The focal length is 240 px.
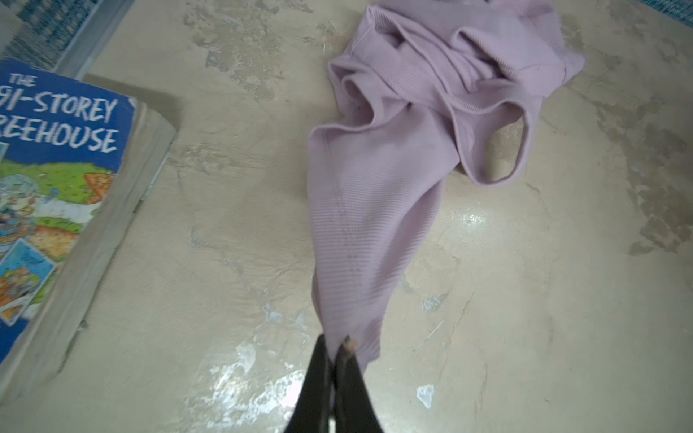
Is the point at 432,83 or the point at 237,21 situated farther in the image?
the point at 237,21

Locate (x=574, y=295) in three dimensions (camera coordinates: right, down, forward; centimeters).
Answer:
(24.3, 8.1, 24.4)

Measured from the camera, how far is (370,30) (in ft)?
0.773

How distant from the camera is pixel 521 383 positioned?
8.72 inches

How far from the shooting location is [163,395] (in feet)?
0.602

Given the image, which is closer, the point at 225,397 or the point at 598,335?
the point at 225,397

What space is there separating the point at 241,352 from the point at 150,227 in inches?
4.81

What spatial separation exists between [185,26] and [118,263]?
0.215m

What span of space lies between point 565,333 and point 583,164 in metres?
0.174

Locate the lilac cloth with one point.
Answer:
(374, 188)

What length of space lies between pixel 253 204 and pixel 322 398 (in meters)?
0.176

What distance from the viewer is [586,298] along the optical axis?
0.805 ft

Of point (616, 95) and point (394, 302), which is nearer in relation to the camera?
point (394, 302)

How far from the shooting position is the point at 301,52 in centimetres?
25.1

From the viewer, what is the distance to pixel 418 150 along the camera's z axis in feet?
0.673

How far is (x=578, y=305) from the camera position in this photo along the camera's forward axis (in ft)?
0.797

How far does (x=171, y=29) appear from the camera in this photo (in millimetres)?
237

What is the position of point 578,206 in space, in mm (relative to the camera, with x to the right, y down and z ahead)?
(266, -4, 264)
